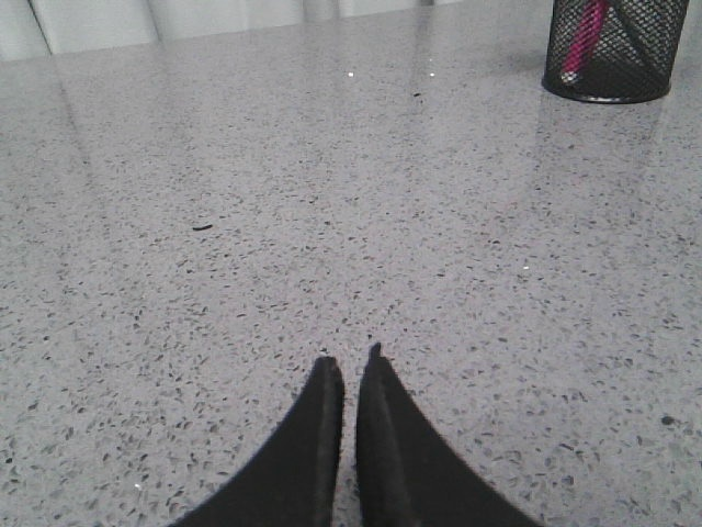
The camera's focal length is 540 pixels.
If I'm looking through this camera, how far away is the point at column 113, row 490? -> around 150mm
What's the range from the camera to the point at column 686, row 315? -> around 189mm
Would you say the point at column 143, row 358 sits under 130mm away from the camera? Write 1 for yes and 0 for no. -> 0
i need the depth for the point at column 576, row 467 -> around 146mm
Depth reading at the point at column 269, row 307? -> around 207mm
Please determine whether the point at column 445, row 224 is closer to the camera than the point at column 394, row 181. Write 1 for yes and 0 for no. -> 1
